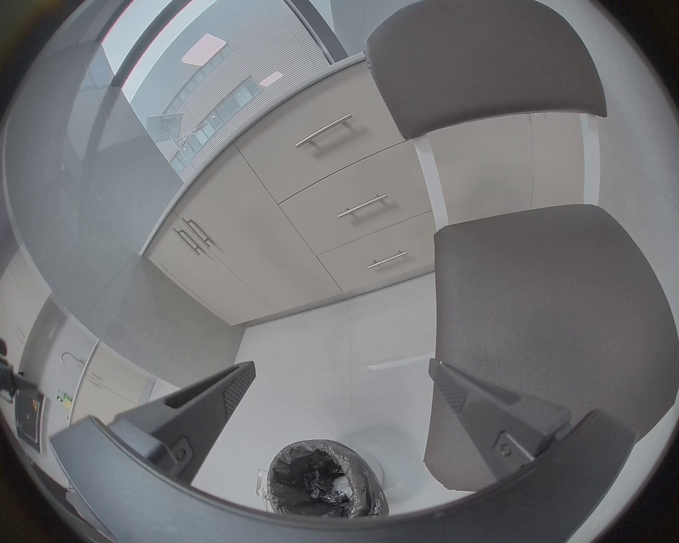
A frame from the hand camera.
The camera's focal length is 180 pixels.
Does point (481, 318) appear deeper in the image than point (389, 150)? no
How far does point (353, 325) lie from the point of view of this shot? Tell me briefly. The camera is 31.0 inches from point (353, 325).
Hey, which is nearer the camera, point (181, 322) or point (433, 336)? Tell me briefly. point (433, 336)
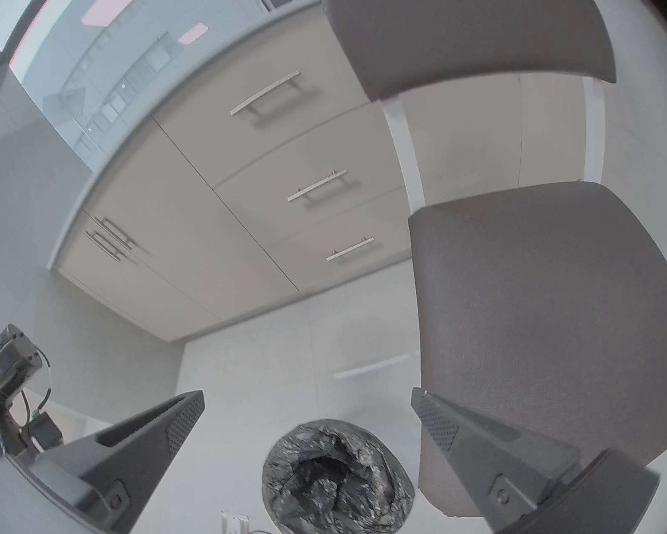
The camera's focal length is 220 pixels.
Does point (368, 159) appear deeper in the image than point (446, 217)? yes
How far does point (335, 152) lie from the point of view of this shot? Tell me briefly. The camera is 18.2 inches from point (335, 152).
Hey, which is nearer the camera, point (450, 250) or point (108, 275)? Tell me briefly. point (450, 250)
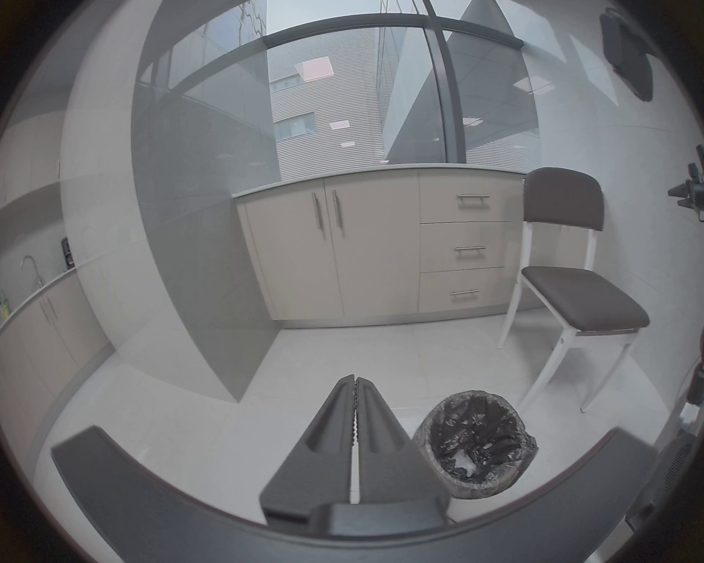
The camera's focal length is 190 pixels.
Does point (352, 157) appear deeper in the image than point (452, 190)? yes
How far does point (191, 281) lie from the point of view of this shot? Tell me briefly. The camera is 20.0 inches from point (191, 281).
Hey, which is nearer the camera, point (371, 118) or point (313, 239)? Tell me briefly. point (313, 239)
